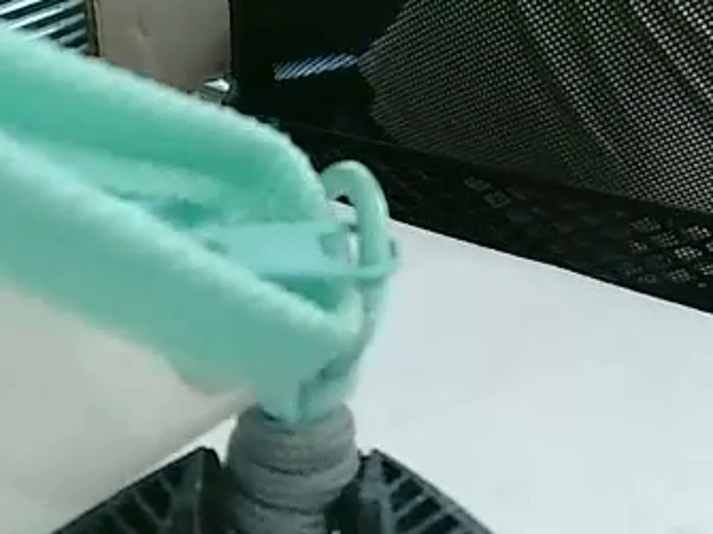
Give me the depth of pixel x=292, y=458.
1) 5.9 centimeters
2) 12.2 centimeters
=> 2
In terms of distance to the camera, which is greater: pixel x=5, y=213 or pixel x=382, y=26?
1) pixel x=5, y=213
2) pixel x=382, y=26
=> 2
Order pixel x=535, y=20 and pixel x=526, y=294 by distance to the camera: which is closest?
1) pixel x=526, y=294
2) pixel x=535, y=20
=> 1
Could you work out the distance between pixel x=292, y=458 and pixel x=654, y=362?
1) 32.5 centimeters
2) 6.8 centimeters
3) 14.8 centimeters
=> 1
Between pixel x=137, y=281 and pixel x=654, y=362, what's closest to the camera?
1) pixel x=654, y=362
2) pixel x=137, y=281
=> 2
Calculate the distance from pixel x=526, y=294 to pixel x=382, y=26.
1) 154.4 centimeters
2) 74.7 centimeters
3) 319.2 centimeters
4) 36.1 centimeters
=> 4
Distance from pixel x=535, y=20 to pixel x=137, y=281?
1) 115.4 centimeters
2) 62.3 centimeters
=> 2
